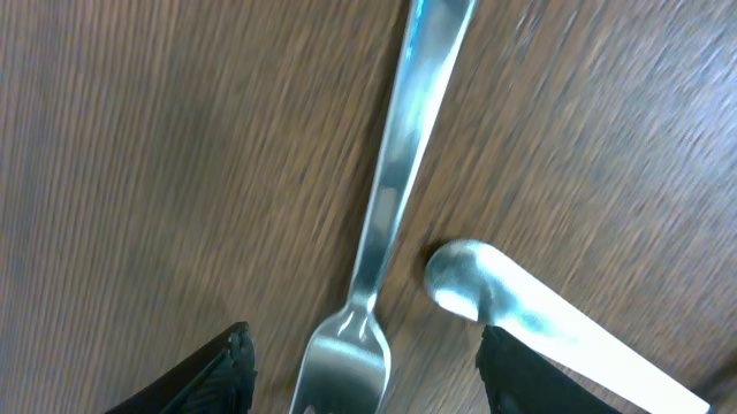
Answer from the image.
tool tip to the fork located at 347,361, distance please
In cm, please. 1.8 centimetres from the fingertips.
